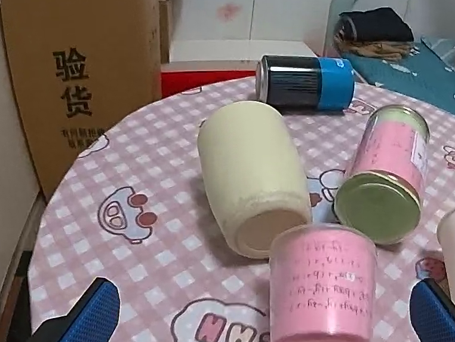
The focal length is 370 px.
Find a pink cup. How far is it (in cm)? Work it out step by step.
Position in the image: (322, 266)
Opposite edges: (270, 297), (374, 297)
Apparent size = 374 − 270 = 104 px
Real size ≈ 5.7 cm
Depth = focal length × real size / apparent size = 370 × 5.7 / 104 = 20.3 cm
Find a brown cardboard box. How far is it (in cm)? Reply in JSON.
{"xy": [83, 28], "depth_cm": 85.4}
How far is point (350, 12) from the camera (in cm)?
151.9
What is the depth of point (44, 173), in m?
1.125
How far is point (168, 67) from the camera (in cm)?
135.1
